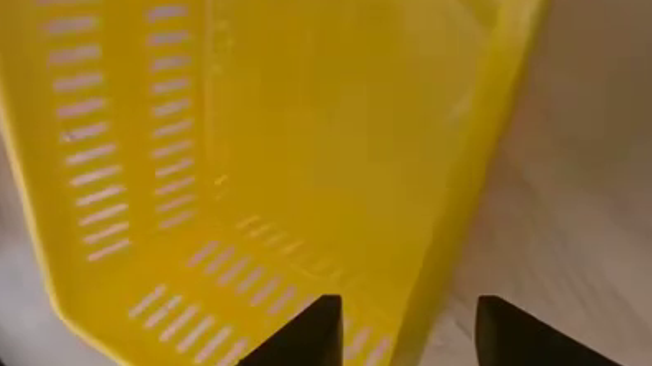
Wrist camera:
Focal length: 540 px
Along the gripper's pointing direction, would the yellow basket seen at [255, 71] lie beyond a 6 inches advance? Return a boolean.

False

vertical distance from gripper axis to the yellow basket seen at [255, 71] (tool frame)?

Up: 1.7 inches.

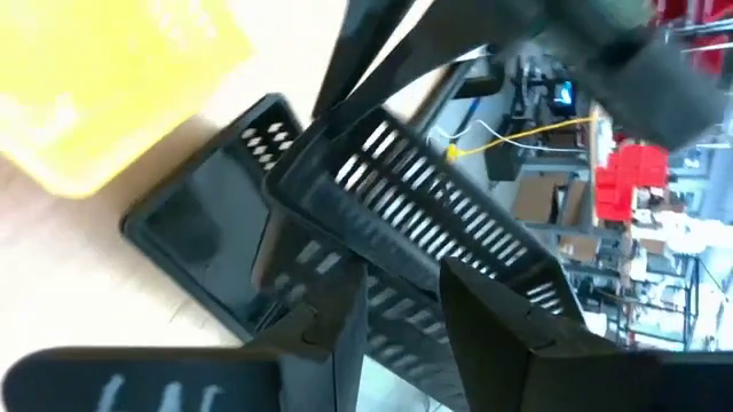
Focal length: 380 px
Along the gripper's pointing direction, would the yellow basket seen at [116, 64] lie beyond a 3 inches advance? Return a boolean.

True

vertical distance from gripper axis to the yellow basket (tool frame)?

Up: 2.3 inches.

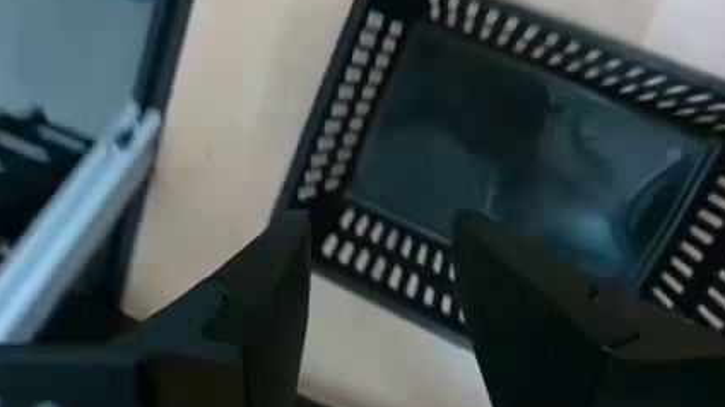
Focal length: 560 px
Along the gripper's pointing direction, would the black basket seen at [493, 110] lie beyond a 2 inches advance? Return a boolean.

True

